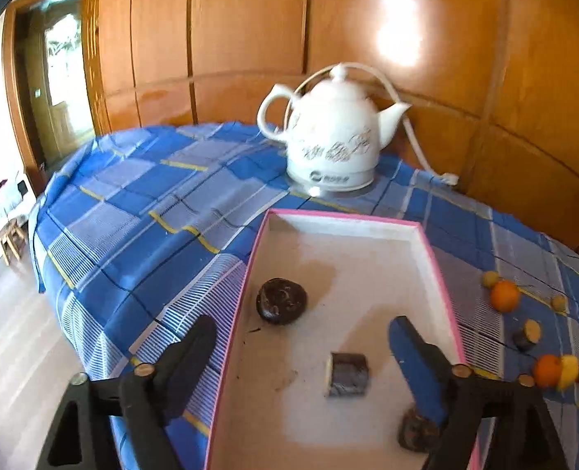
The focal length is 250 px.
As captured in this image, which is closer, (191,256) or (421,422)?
(421,422)

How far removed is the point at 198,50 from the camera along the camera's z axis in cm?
54.9

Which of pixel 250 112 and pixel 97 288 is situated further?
pixel 250 112

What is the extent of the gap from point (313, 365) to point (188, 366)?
138mm

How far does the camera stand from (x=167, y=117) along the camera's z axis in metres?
0.768

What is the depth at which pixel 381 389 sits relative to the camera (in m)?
0.166

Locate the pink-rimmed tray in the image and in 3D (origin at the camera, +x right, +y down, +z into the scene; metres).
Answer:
[359,284], at (0.072, 0.051, 0.252)

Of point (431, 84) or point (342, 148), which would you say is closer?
point (342, 148)

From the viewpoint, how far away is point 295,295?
0.216 m

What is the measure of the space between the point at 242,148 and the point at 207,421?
491mm

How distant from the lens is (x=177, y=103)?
2.323 ft

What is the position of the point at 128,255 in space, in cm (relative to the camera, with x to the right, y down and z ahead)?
(-20.4, 2.3, 27.3)

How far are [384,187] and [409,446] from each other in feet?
1.267

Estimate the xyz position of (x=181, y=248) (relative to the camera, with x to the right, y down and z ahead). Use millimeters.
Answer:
(-125, 14, 274)

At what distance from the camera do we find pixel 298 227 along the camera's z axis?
0.310m

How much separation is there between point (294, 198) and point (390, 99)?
11.61 inches

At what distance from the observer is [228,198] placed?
14.30 inches

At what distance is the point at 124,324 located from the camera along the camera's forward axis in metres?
0.193
